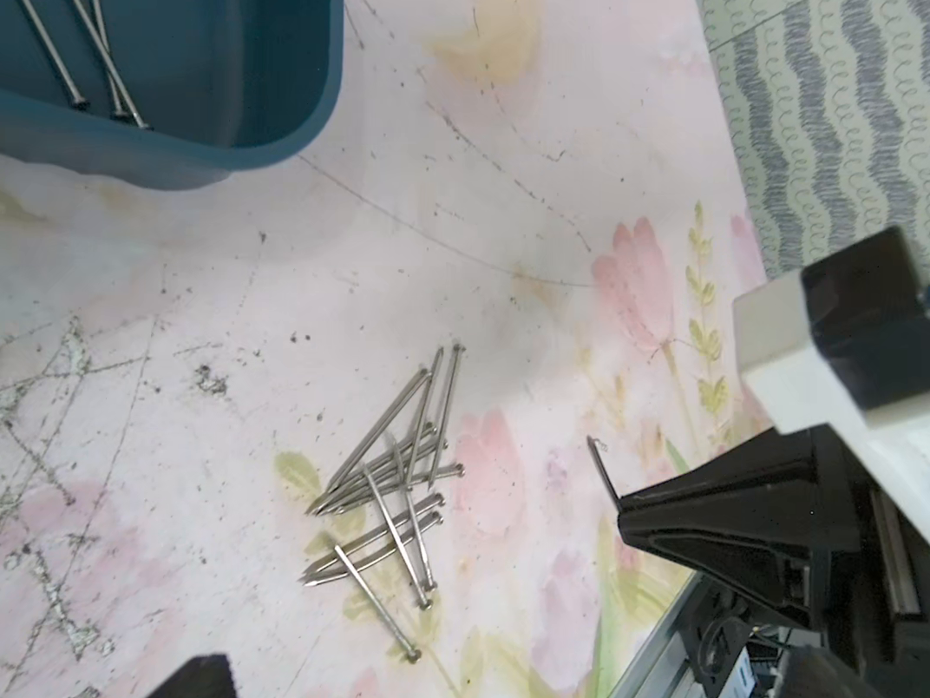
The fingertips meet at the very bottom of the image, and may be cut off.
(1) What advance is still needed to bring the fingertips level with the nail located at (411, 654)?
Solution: 12.5 cm
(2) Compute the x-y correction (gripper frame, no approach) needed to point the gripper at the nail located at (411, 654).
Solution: Left 4.5 cm; down 15.4 cm
